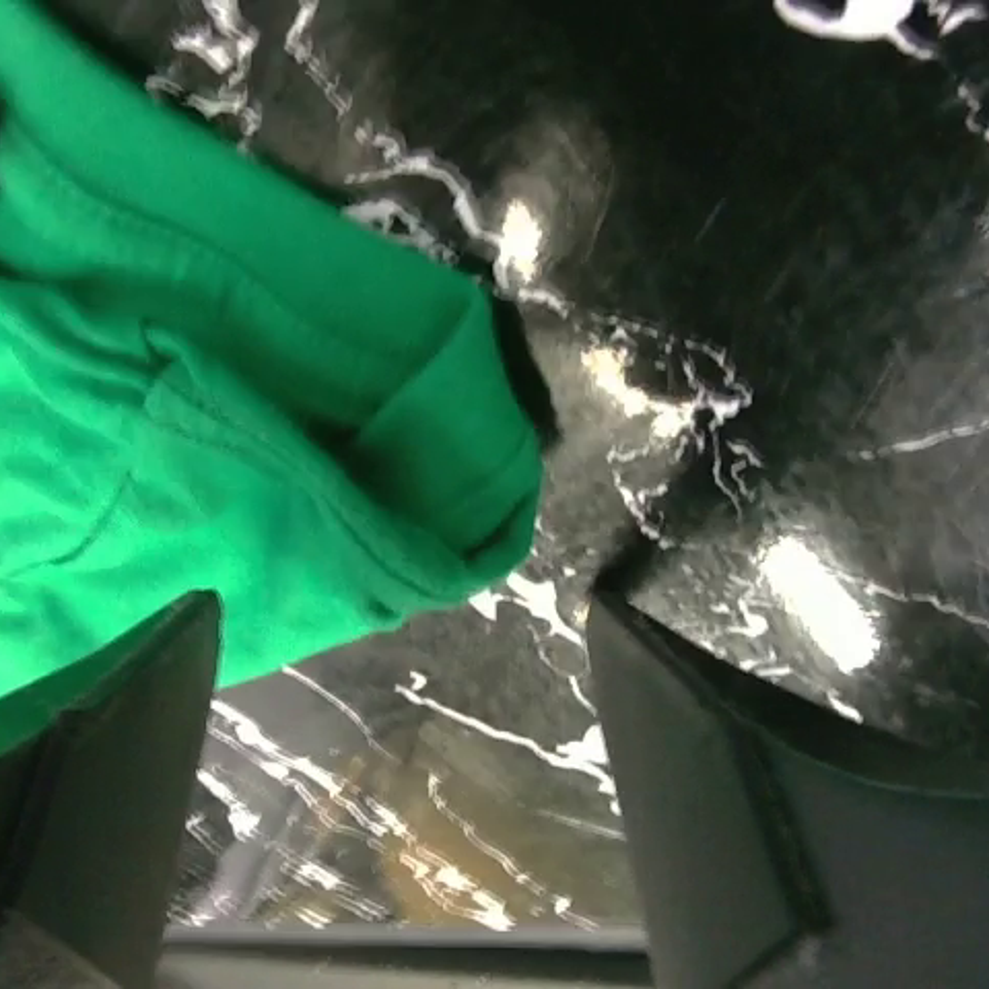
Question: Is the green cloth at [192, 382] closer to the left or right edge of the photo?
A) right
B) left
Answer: B

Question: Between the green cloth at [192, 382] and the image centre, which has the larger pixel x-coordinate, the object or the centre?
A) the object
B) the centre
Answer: B

